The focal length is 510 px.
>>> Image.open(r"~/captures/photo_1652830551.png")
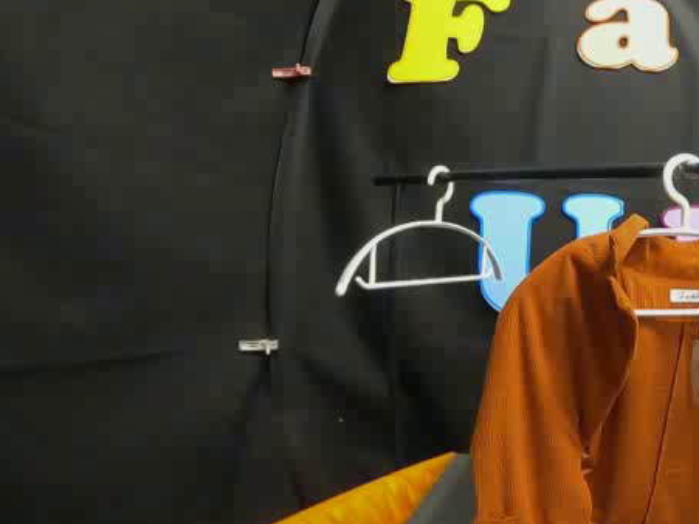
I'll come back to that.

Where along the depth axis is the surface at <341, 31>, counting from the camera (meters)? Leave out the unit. 1.210
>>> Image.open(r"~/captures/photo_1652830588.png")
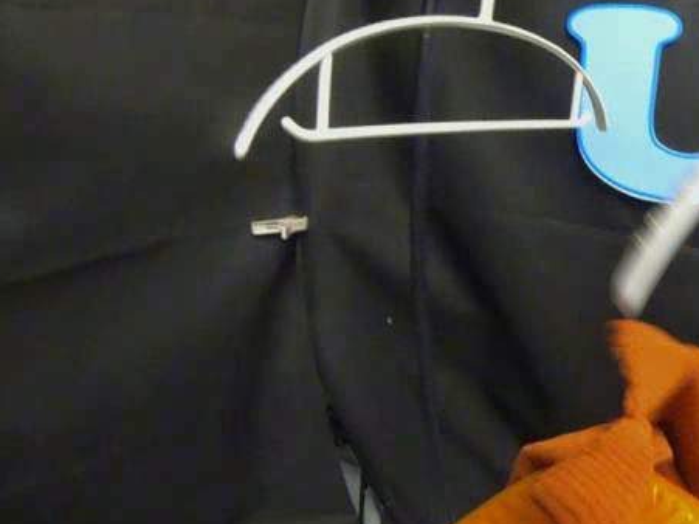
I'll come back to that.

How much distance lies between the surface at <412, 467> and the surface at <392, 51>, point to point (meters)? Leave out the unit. 0.997
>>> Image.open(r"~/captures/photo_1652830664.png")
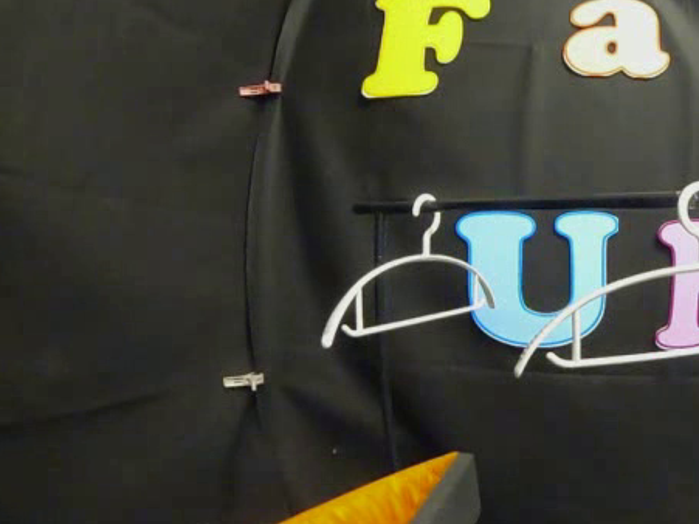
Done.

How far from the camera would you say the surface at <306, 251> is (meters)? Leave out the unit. 1.154
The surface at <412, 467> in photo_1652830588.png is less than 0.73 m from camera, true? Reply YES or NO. NO
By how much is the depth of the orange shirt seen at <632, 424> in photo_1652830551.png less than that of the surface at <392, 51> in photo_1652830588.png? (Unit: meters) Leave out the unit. 0.287
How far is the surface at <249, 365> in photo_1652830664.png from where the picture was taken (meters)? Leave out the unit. 1.148
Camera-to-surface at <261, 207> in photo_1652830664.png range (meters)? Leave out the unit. 1.163
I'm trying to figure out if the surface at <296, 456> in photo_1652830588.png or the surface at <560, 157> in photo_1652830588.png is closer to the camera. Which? surface at <560, 157> in photo_1652830588.png
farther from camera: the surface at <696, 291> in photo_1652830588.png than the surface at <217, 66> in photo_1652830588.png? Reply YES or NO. NO
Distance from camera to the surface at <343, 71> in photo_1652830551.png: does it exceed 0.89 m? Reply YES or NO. YES
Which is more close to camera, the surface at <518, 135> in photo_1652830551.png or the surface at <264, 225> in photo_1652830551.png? surface at <518, 135> in photo_1652830551.png
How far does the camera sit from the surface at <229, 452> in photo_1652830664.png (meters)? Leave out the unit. 1.060
